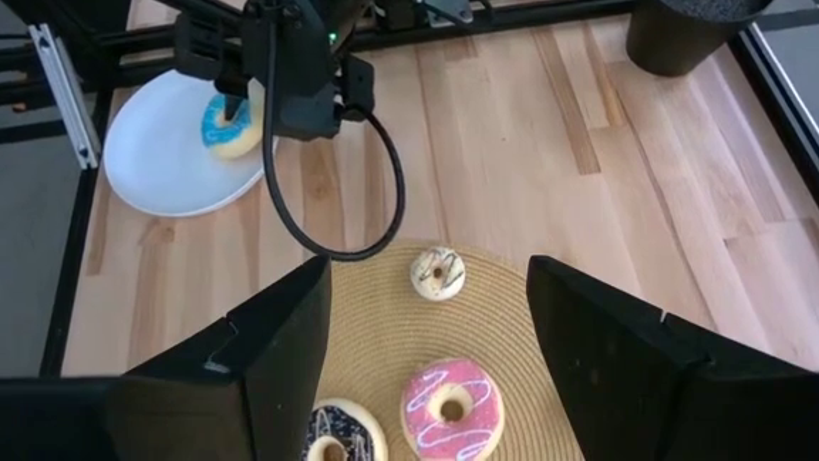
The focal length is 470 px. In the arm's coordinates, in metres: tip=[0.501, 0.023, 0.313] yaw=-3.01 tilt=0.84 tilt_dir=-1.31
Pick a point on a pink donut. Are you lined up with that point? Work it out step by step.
Pink donut: at (451, 407)
Spot straight below the gripper: (460, 391)
Error right in the picture ≈ -0.008 m
Error up in the picture ≈ -0.011 m
Picture right, in the arm's axes = (cos(yaw), sin(yaw)) = (cos(-3.01), sin(-3.01)) = (-0.991, -0.131)
Picture up, in the arm's axes = (-sin(yaw), cos(yaw)) = (0.131, -0.991)
Move = error right × picture right + error up × picture up = -0.008 × (-0.991, -0.131) + (-0.011) × (0.131, -0.991) = (0.006, 0.012) m
New position = tip + move = (0.501, 0.023) + (0.006, 0.012) = (0.507, 0.035) m
Distance to move = √(0.006² + 0.012²) = 0.013 m
Lined up (within 0.02 m)? 0.013 < 0.02, so yes
